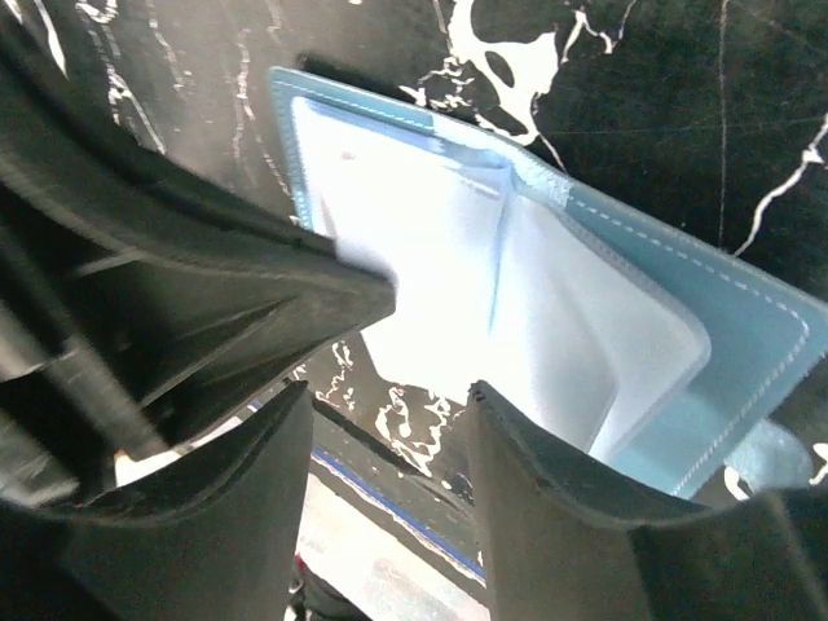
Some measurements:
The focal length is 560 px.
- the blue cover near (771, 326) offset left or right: Right: 7.5 centimeters.
